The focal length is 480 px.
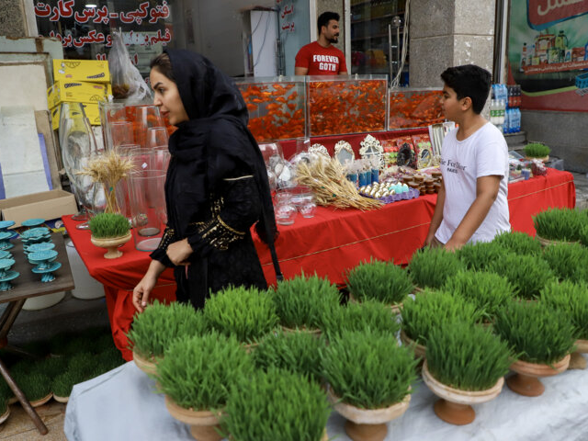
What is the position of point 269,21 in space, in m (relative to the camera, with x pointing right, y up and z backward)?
(-0.35, 2.88, -6.97)

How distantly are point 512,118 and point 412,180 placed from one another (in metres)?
4.81

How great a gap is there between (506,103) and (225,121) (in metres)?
6.57

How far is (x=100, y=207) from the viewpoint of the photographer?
2436 mm

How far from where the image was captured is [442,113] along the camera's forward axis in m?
4.23

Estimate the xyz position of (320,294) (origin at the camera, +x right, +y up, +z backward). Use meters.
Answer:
(0.06, -0.18, -1.18)

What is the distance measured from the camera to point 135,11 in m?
5.89

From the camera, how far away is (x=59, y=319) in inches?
127

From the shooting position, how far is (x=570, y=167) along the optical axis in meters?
7.08

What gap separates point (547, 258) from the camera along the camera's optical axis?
1.42m

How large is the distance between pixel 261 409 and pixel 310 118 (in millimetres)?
2930

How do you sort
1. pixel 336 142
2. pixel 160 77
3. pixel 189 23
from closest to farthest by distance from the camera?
1. pixel 160 77
2. pixel 336 142
3. pixel 189 23

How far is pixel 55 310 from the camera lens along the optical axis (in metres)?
3.34

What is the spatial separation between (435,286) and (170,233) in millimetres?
1013

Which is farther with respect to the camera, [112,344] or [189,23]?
[189,23]

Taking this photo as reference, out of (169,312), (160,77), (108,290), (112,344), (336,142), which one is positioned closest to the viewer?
(169,312)

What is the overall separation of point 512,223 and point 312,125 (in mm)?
1632

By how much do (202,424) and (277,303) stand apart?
384 millimetres

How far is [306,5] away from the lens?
6449mm

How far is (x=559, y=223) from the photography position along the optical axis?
1669 mm

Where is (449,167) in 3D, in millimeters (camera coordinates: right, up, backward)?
(779, 264, -2407)

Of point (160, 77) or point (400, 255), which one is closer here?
point (160, 77)

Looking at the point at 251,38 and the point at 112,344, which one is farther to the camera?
the point at 251,38
